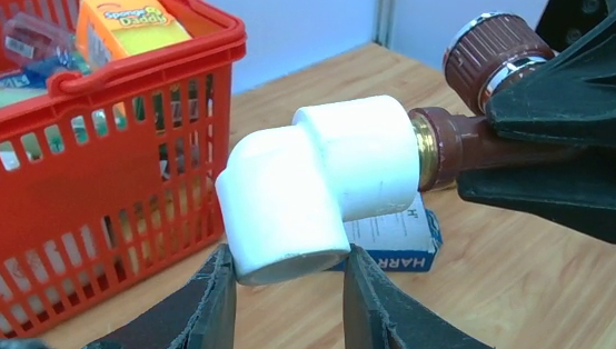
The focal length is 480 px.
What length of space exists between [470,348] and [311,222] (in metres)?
0.059

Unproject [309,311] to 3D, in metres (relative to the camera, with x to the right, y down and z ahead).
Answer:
(0.001, 0.132, 0.455)

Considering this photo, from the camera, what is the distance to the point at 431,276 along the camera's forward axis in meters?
0.492

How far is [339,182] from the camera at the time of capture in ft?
0.443

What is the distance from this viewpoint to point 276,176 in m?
0.131

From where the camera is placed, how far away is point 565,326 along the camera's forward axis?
44.4 centimetres

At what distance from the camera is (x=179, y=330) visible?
8.2 cm

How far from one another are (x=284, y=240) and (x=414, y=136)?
0.160ft

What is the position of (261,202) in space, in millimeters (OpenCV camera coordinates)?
(-12, 8, 129)

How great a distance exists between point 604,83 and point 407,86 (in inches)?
26.52

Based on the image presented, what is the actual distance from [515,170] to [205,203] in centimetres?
35.2

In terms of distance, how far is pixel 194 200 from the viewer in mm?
459

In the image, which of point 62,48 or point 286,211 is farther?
point 62,48

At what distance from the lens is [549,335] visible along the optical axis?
43.6cm

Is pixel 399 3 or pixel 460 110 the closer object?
pixel 460 110

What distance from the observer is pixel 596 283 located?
486 mm

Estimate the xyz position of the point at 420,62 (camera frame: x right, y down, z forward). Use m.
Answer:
(0.206, -0.203, 0.894)

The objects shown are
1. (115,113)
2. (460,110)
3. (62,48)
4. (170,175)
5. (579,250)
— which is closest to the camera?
(115,113)

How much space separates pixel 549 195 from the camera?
0.169 m

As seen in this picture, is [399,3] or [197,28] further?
[399,3]

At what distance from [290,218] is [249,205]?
1.2 centimetres

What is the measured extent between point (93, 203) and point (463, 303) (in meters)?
0.349

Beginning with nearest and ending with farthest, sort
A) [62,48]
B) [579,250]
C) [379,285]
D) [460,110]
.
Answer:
[379,285]
[62,48]
[579,250]
[460,110]
